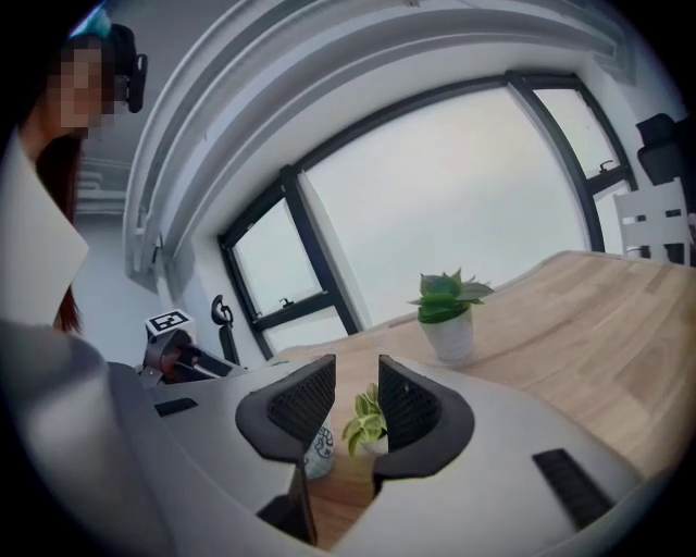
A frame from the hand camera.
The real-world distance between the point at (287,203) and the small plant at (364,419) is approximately 109.2 centimetres.
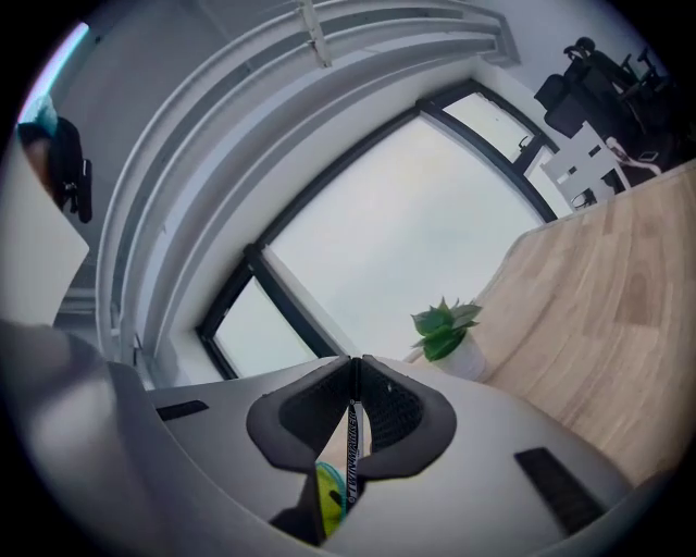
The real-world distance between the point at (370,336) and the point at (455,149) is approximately 139.7 centimetres.
